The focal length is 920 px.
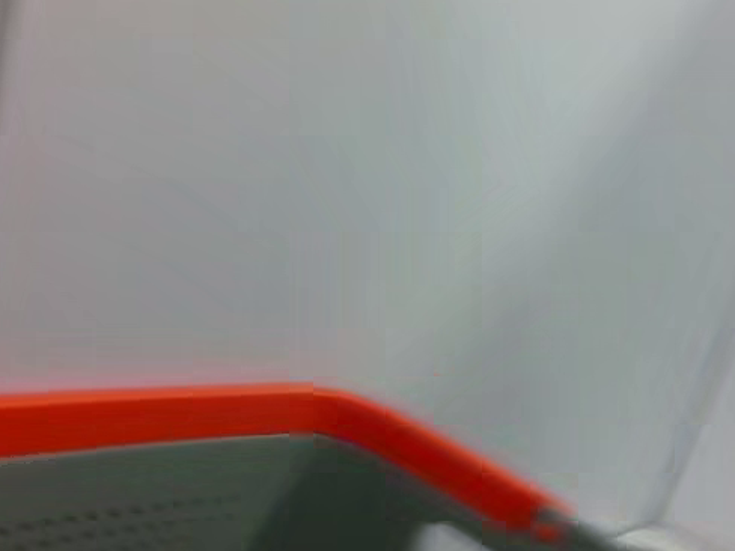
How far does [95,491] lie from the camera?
375 millimetres

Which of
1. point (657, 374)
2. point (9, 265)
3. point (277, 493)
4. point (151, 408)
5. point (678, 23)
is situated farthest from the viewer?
point (657, 374)

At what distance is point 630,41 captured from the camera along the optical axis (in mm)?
587

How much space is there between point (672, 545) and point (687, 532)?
0.040 metres

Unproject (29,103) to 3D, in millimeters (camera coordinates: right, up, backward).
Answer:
(-112, 57, -311)

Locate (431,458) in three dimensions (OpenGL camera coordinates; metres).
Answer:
(0.031, -0.088, -0.439)

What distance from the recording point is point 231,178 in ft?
1.257

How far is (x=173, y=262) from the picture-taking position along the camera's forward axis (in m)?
0.376

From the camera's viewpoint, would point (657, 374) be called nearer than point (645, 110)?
No

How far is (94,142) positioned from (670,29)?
43.2cm

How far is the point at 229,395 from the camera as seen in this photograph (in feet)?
1.355

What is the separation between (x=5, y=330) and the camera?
13.13 inches

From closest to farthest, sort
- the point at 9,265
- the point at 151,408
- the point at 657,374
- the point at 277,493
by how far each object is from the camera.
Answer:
the point at 9,265 → the point at 151,408 → the point at 277,493 → the point at 657,374

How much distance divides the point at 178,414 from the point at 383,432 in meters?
0.107

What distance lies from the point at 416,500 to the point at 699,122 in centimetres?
41.0

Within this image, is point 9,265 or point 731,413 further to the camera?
point 731,413

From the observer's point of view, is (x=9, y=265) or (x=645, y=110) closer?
(x=9, y=265)

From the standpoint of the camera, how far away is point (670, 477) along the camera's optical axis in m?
0.944

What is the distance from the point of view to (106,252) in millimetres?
352

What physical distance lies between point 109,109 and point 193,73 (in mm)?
37

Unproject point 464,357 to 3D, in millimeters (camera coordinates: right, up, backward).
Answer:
(61, -51, -570)

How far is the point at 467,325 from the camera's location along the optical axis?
1.832 ft

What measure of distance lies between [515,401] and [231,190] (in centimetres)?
32.8
